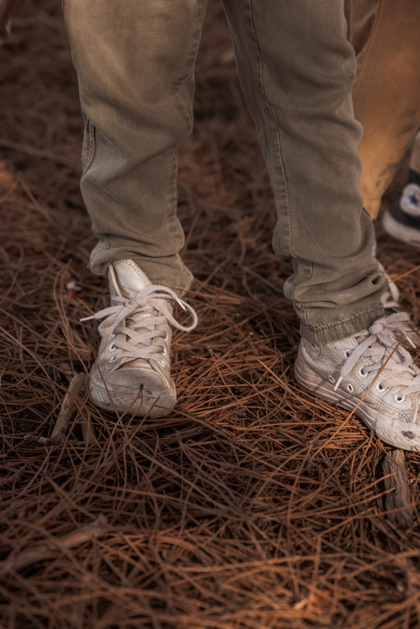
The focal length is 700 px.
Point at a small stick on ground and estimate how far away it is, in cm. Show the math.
Location: (398, 488)
Edge pixels: (393, 450), (403, 528)
Size in pixels = sqrt((403 - 393)**2 + (528 - 450)**2) = 79 px
True size ~ 7.2 cm
Distance = focal length * true size / size in pixels = 700 * 7.2 / 79 = 63.8 cm
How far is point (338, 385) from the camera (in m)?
0.716
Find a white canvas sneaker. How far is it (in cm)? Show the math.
Location: (136, 345)
Edge pixels: (132, 414), (138, 267)
Size in pixels = sqrt((138 - 132)**2 + (414 - 267)**2) = 147 px
True size ~ 15.3 cm
Distance = focal length * true size / size in pixels = 700 * 15.3 / 147 = 72.9 cm
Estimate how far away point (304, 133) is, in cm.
62.4
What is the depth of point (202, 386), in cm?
74.8
